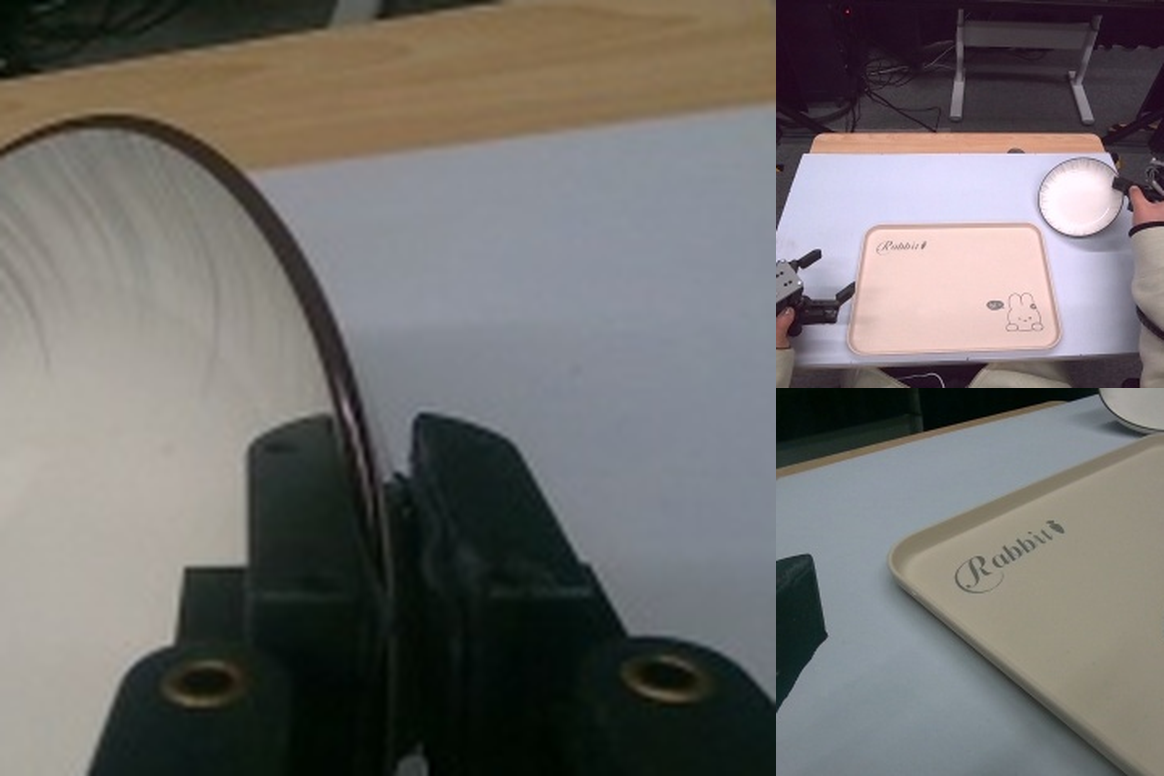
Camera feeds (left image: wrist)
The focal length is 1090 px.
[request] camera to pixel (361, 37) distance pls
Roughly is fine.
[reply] The camera is 0.36m from pixel (361, 37).
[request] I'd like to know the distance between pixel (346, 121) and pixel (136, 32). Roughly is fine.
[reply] It comes to 1.46m.
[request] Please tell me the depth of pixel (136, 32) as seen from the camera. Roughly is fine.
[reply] Looks like 1.66m.
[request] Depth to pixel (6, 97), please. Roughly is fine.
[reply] The camera is 0.39m from pixel (6, 97).
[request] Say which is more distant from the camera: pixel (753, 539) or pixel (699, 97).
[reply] My answer is pixel (699, 97).
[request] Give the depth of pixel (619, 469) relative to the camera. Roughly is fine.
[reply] Pixel (619, 469) sits about 0.21m away.
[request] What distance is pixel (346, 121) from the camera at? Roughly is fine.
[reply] Looks like 0.34m.
